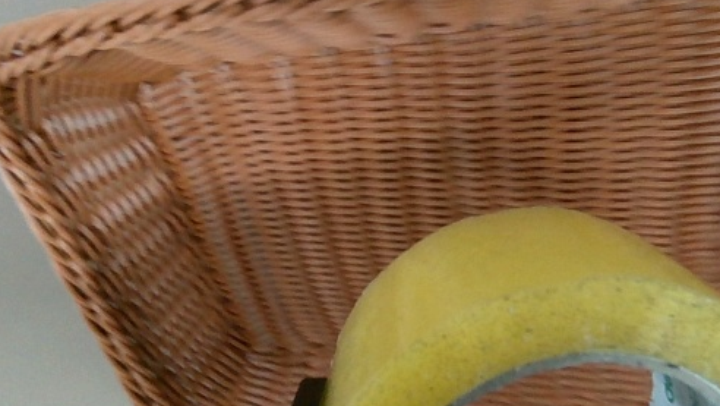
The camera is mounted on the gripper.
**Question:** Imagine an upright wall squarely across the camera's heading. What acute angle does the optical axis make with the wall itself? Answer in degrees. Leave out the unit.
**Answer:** 30

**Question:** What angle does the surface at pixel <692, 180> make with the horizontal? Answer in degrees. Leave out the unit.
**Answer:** 5

